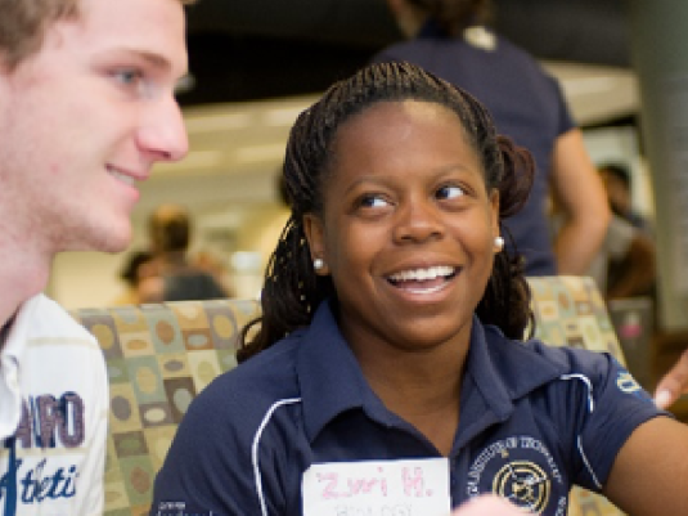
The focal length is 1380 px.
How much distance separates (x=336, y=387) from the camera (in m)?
1.42

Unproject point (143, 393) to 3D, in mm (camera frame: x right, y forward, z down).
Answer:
(-233, 1597, 157)

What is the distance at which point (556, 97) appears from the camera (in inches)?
101

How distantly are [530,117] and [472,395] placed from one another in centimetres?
110

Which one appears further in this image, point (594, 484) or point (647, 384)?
point (647, 384)

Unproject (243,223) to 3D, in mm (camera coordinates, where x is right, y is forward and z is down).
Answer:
(-1319, 18139, -457)

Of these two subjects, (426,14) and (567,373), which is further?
(426,14)

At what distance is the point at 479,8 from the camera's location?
2.47 meters

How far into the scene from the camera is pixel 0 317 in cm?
103

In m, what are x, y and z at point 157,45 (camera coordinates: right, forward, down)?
(-0.14, 1.03, -0.16)

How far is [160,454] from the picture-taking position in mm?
1571

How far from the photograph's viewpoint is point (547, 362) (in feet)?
5.11

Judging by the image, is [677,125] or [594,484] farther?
[677,125]

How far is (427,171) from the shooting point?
1.50 meters

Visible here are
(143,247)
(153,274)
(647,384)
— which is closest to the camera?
(647,384)

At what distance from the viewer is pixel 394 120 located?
1.52m

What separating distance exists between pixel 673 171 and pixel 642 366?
243cm

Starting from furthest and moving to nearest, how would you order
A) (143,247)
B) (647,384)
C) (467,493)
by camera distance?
(143,247) > (647,384) > (467,493)

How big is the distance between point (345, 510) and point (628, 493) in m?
0.33

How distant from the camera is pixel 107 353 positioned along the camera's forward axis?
159cm

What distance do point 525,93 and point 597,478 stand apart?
3.64 ft

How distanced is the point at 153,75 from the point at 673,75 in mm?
4828

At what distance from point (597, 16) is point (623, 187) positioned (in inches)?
186
